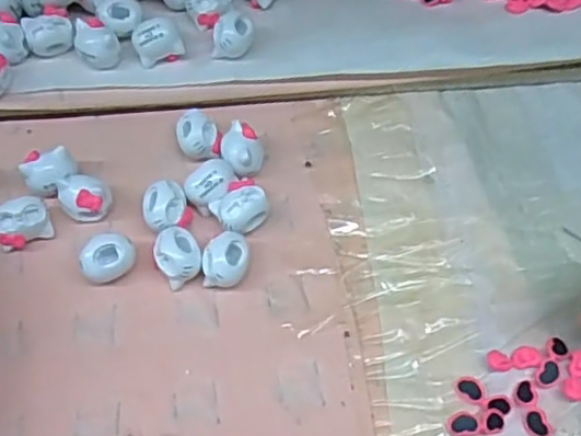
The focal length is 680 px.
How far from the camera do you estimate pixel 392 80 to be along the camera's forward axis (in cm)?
37.7

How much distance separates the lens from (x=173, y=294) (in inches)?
12.57

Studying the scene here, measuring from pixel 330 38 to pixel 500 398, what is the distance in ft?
0.690

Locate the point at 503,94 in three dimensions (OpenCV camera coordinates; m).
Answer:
(0.119, -0.069, 0.385)

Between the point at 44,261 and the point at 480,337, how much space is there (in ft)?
0.680

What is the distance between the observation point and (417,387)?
0.294m

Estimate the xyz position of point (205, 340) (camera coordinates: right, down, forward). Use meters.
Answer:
(-0.038, 0.055, 0.307)

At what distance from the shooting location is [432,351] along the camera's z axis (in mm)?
303

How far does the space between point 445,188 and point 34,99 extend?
0.731ft

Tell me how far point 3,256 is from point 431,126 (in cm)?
22.8

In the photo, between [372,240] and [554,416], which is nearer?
[554,416]

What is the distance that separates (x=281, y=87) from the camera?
373mm

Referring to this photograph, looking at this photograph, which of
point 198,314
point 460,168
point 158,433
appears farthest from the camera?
point 460,168

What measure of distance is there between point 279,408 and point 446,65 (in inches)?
8.05

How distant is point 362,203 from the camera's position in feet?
1.132

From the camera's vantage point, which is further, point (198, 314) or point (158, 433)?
point (198, 314)

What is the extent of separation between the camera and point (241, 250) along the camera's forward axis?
31.3 cm

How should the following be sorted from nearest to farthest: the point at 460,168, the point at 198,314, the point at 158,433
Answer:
the point at 158,433 < the point at 198,314 < the point at 460,168

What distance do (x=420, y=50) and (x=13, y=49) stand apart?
0.221m

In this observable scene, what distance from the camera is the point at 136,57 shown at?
371mm

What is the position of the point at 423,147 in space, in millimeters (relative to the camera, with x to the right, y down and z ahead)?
(70, -37, 361)

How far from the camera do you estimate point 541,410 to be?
0.283 metres

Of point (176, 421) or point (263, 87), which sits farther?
point (263, 87)
